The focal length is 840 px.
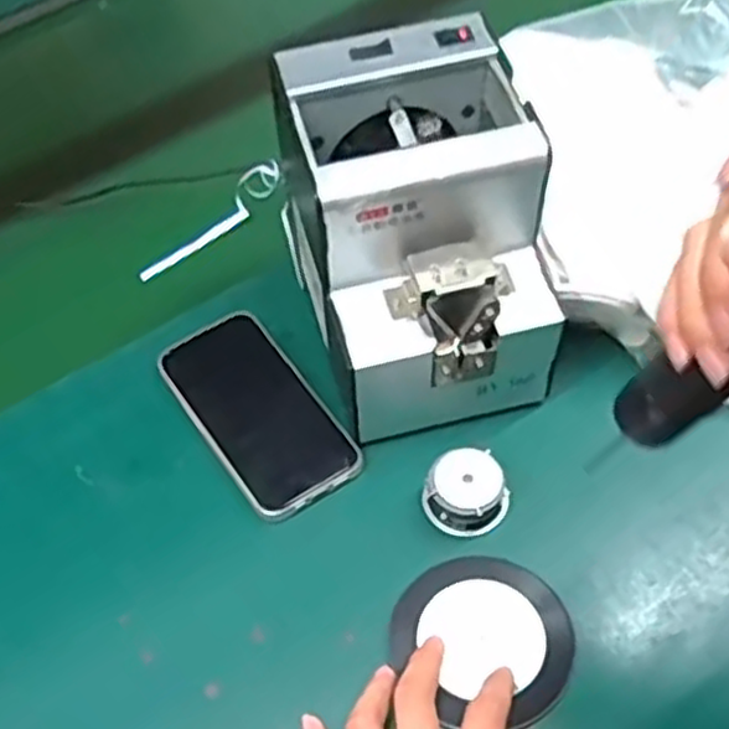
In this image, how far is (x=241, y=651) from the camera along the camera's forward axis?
449 mm

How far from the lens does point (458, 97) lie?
0.53m

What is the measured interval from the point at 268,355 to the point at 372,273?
102 millimetres

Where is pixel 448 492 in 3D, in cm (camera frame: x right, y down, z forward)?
(4.8, 7.6, 47.8)

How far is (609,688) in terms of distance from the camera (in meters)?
0.43

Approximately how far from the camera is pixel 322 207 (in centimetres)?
45.6

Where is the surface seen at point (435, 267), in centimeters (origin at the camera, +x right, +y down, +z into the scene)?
(3.9, -4.7, 47.8)

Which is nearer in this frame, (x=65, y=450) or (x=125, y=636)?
(x=125, y=636)

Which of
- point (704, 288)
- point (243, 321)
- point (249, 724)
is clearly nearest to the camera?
point (704, 288)

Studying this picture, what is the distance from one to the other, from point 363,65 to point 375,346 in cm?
15.6

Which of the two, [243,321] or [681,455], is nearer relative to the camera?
[681,455]

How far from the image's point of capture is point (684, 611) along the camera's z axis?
1.485ft

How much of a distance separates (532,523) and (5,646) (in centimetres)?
31.6

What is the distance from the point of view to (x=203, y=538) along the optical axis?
0.49 metres

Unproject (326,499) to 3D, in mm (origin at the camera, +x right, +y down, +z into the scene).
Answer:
(-23, 84, 500)

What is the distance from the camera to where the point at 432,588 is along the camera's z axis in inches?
18.08

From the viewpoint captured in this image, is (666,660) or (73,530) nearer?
(666,660)

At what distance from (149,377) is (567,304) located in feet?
0.88

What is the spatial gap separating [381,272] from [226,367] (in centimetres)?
12.6

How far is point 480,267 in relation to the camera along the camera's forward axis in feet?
1.57

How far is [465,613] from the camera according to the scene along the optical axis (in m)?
0.45

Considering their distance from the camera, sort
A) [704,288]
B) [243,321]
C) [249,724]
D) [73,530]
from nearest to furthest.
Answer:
1. [704,288]
2. [249,724]
3. [73,530]
4. [243,321]

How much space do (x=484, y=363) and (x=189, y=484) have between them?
0.19 metres
